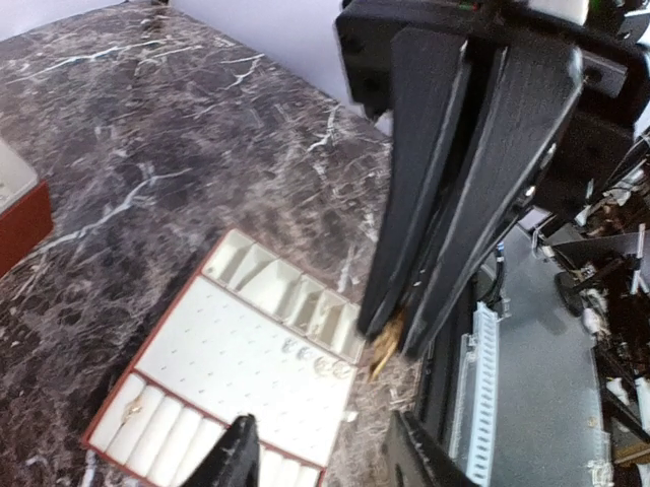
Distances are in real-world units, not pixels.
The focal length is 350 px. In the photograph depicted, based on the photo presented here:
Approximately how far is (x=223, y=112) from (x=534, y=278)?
24.64 inches

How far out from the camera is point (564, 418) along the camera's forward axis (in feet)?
1.32

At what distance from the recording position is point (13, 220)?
17.6 centimetres

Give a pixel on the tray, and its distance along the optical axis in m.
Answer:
(240, 371), 0.228 m

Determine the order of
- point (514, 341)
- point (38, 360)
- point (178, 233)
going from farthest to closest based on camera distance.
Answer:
point (514, 341) > point (178, 233) > point (38, 360)

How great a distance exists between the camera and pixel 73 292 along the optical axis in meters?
0.22

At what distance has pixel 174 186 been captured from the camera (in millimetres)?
319

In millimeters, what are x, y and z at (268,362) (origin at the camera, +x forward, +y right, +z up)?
(242, -35, -85)

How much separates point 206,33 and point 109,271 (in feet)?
1.67

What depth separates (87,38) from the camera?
38.4 cm

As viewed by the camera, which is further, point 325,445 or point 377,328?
point 325,445

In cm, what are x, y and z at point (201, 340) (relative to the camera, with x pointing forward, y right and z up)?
(22.8, -8.0, -6.6)

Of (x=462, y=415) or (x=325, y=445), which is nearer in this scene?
(x=325, y=445)

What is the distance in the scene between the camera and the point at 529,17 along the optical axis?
71 mm

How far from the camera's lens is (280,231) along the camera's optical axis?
1.157 ft

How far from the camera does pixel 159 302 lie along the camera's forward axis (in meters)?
0.25

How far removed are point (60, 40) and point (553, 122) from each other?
1.923ft

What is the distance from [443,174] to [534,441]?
18.34 inches
